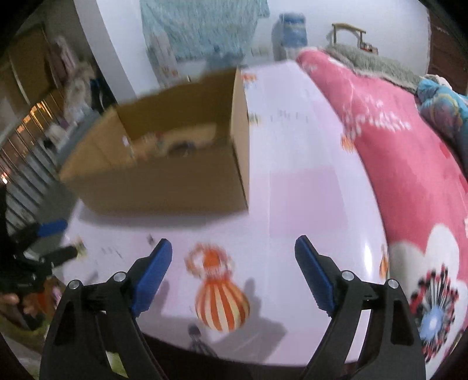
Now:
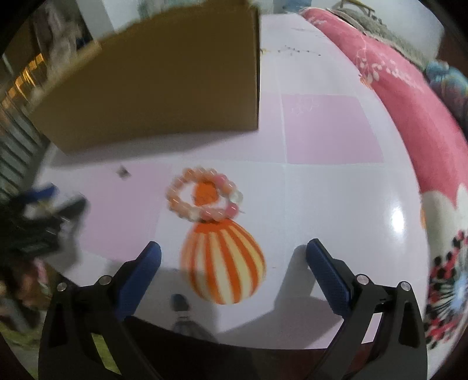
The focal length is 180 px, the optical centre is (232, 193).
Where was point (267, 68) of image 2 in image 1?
[260, 143]
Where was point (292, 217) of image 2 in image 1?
[269, 276]
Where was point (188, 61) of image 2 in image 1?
[192, 176]
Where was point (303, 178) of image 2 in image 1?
[279, 249]
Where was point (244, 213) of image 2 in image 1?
[237, 274]
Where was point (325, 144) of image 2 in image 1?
[299, 219]
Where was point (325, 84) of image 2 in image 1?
[308, 155]
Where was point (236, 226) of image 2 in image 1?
[231, 284]
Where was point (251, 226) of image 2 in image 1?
[241, 283]
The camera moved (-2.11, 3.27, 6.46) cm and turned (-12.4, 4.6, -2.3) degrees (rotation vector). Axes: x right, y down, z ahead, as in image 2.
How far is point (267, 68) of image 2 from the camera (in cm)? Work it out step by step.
Same point in image 1: (260, 143)
Lens distortion: too large to triangulate
Estimated depth: about 20.6 cm
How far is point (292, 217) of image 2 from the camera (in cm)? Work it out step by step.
Same point in image 1: (269, 276)
Lens distortion: too large to triangulate
Estimated depth: about 12.4 cm
